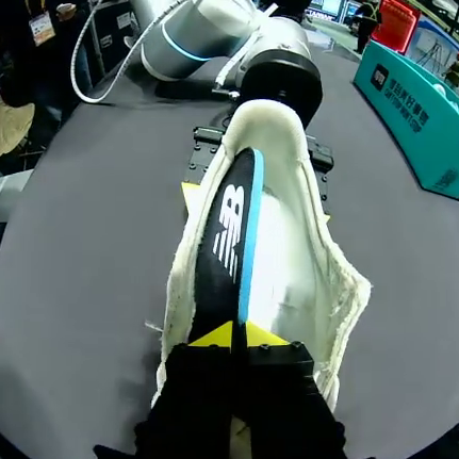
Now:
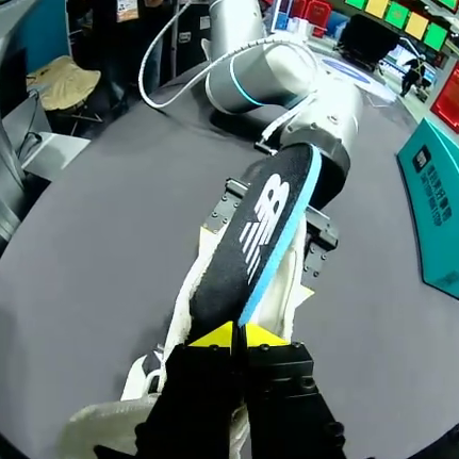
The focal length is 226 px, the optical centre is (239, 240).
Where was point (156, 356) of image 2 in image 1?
hidden
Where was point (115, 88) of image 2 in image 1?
[52, 111]
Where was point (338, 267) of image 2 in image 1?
[340, 188]
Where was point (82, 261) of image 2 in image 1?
[64, 275]
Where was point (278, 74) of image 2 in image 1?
[215, 20]
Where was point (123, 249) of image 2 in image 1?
[103, 245]
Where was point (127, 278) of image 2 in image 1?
[117, 274]
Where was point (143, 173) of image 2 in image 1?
[102, 162]
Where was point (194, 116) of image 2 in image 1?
[138, 96]
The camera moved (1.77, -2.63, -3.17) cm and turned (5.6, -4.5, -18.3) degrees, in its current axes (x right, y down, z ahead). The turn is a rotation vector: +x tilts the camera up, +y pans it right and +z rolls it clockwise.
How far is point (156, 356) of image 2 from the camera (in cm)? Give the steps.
Same point in image 1: hidden, so can't triangulate
Depth ≈ 17.9 cm
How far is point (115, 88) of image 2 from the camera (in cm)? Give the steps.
Same point in image 1: (52, 111)
Lens distortion: too large to triangulate
Depth ≈ 94.7 cm
